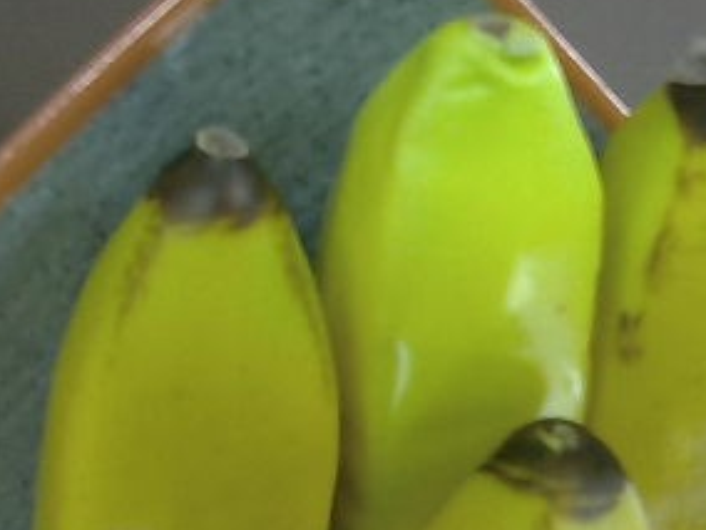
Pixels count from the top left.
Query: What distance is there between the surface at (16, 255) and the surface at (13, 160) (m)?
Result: The distance is about 0.030 meters.
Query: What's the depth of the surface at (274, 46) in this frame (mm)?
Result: I'd say 146 millimeters.
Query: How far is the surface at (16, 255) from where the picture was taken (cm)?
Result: 13.9 centimeters from the camera.
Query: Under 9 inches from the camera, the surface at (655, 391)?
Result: yes
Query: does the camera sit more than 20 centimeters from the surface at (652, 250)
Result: no
